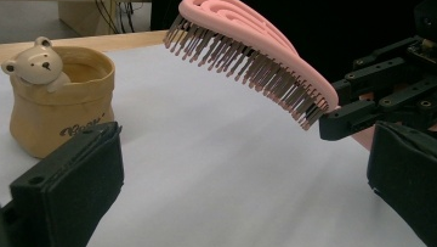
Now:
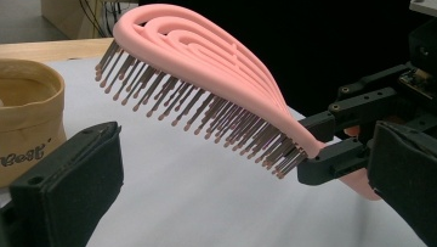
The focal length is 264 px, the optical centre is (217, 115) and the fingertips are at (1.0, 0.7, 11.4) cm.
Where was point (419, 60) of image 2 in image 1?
[424, 30]
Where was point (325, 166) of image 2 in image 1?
[343, 121]
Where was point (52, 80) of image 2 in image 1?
[103, 64]
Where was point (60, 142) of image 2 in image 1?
[109, 118]
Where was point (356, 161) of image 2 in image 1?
[370, 116]
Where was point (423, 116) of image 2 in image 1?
[427, 78]
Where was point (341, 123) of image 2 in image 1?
[356, 90]
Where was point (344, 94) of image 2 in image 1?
[358, 65]
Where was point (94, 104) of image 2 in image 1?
[129, 89]
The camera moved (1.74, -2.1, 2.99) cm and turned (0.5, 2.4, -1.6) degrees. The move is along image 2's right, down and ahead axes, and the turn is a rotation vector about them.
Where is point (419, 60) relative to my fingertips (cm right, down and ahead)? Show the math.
In image 1: (424, 30)
Lens distortion: small
With the camera's turn undone = (424, 30) rotated by (-0.5, -2.4, 1.6) degrees = (408, 41)
Shift in y = 41 - 60 = -19 px
Pixels from centre = 41 - 115 = -74 px
Depth = (focal length · move down - pixels from centre · move ahead) / shift = (264 · (-2.1) - (-74) · 2.99) / (-19) = (-554.4 - (-221.26)) / (-19) = -333.14 / (-19) = 17.5 cm
Right of the camera = (x - centre x) · depth / focal length = (419 - 217) · 17.5 / 264 = 13.4 cm
Down from the camera = (y - centre y) · depth / focal length = (60 - 115) · 17.5 / 264 = -3.6 cm
From the fingertips = (right, down, depth) - fingertips = (13.4, -3.6, 17.5) - (1.0, 0.7, 11.4) = (12.4, -4.3, 6.1) cm
Between the fingers? no
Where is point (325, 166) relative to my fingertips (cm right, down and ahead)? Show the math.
In image 1: (343, 121)
Lens distortion: small
With the camera's turn undone = (343, 121) rotated by (-0.5, -2.4, 1.6) degrees = (329, 126)
Shift in y = 126 - 166 = -40 px
Pixels from centre = 126 - 115 = 11 px
Depth = (focal length · move down - pixels from centre · move ahead) / shift = (264 · (-2.1) - 11 · 2.99) / (-40) = (-554.4 - 32.89) / (-40) = -587.29 / (-40) = 14.7 cm
Right of the camera = (x - centre x) · depth / focal length = (325 - 217) · 14.7 / 264 = 6.0 cm
Down from the camera = (y - centre y) · depth / focal length = (166 - 115) · 14.7 / 264 = 2.8 cm
From the fingertips = (right, down, depth) - fingertips = (6.0, 2.8, 14.7) - (1.0, 0.7, 11.4) = (5.0, 2.1, 3.3) cm
Between the fingers? no
